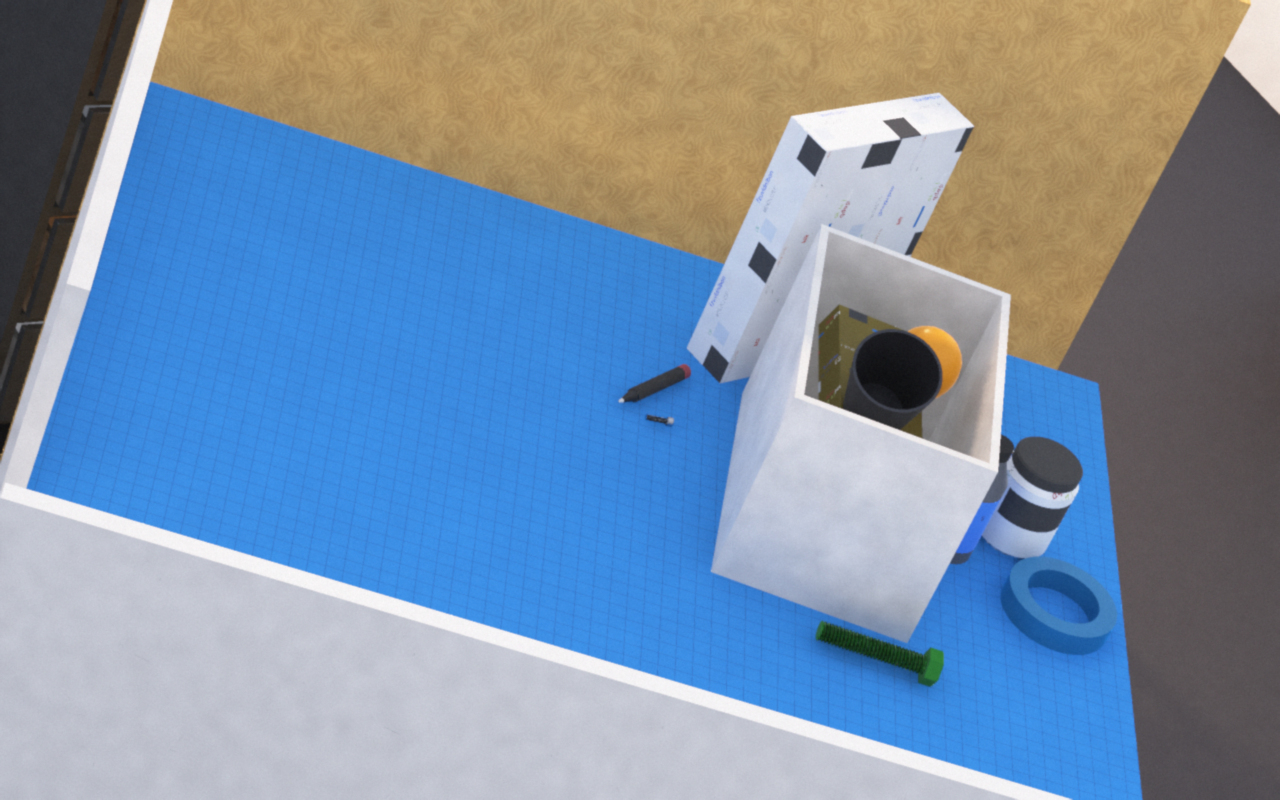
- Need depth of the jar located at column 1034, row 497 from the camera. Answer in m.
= 3.56
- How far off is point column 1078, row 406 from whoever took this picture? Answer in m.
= 3.86
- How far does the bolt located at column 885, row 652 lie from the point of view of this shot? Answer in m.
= 3.38
